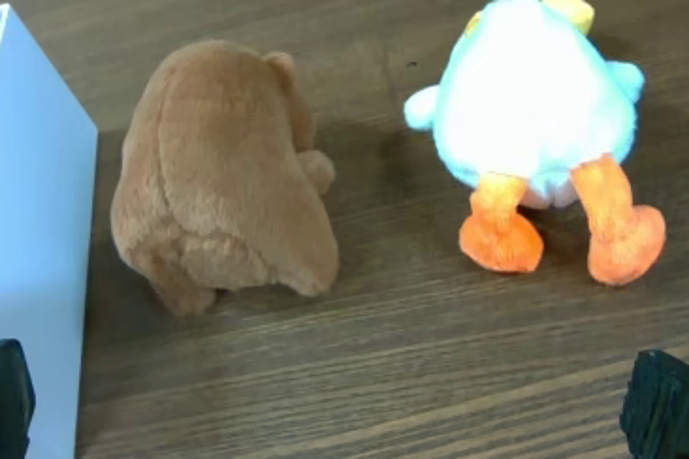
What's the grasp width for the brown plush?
about 9.0 centimeters
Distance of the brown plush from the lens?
about 21.4 centimeters
